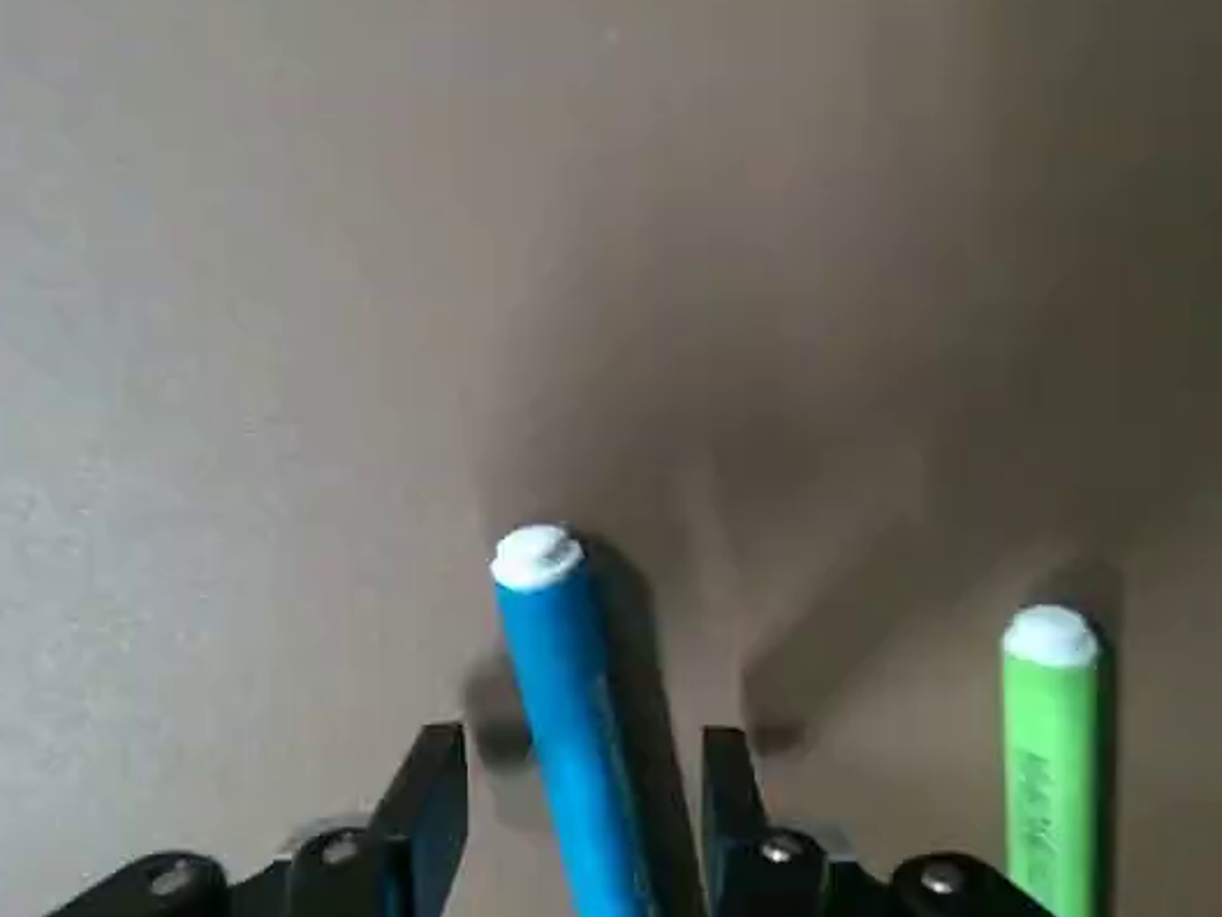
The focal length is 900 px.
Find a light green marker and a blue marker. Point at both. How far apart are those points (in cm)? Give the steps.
Light green marker: at (1047, 644), depth ≈ 15.4 cm
Blue marker: at (545, 584), depth ≈ 14.0 cm
Difference in the image plane ≈ 8.6 cm
Depth difference = 15.4 - 14.0 = 1.4 cm
Distance = sqrt(difference in the image plane^2 + depth difference^2) = sqrt(8.6^2 + 1.4^2) = 8.7 cm
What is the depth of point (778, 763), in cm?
16.6
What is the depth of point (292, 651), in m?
0.152
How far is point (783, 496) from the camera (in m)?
0.151
